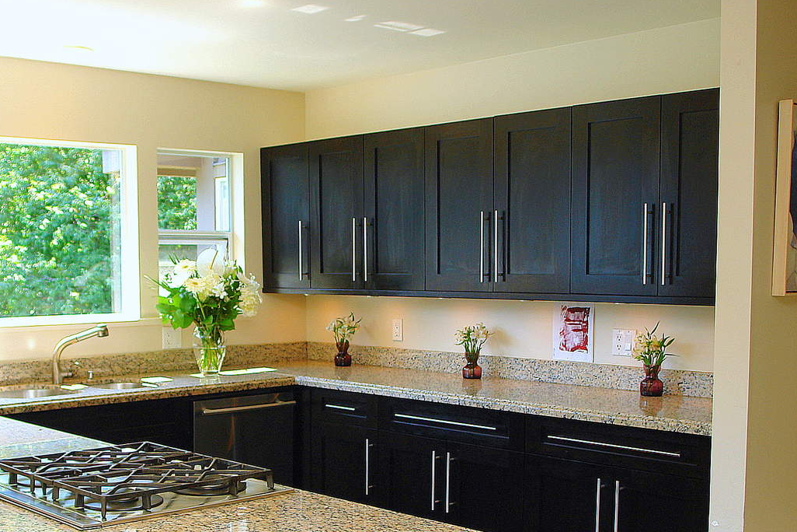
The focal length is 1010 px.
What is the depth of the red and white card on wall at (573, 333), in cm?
441.8
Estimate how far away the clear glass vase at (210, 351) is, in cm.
479.7
